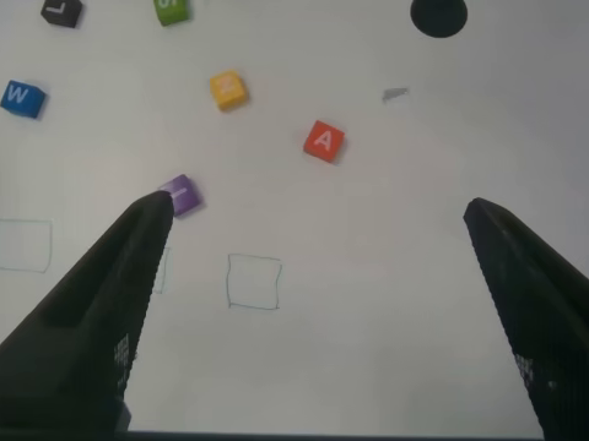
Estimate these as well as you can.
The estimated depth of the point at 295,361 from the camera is 363 mm.
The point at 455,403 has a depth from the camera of 357 mm.
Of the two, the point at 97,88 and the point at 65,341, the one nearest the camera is the point at 65,341.
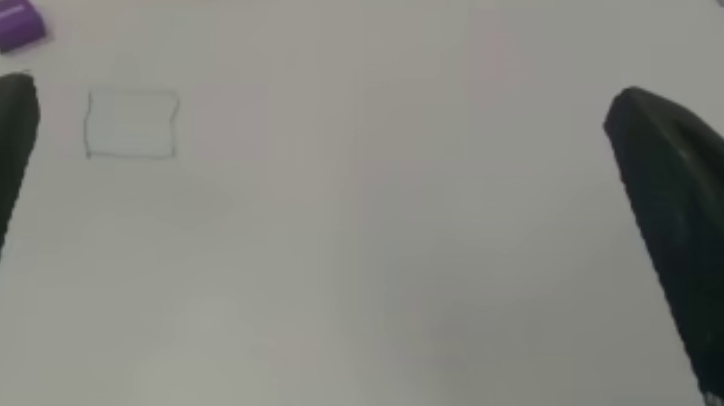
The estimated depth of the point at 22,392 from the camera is 312 mm.
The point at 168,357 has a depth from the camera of 330 mm.
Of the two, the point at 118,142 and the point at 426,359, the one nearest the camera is the point at 426,359.
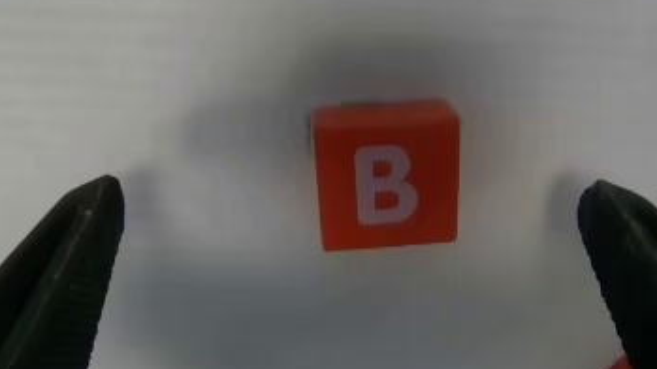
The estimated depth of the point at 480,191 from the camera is 149 mm.
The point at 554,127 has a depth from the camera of 144 mm.
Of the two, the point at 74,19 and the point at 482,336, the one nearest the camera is the point at 74,19.
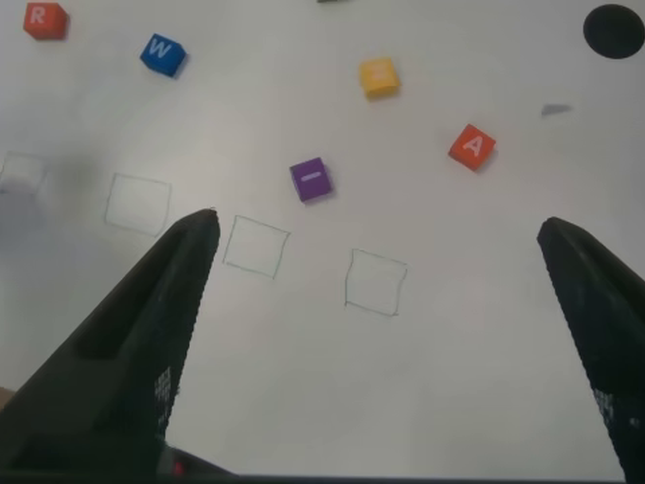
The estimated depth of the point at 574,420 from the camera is 348 mm.
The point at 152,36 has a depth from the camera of 423 mm.
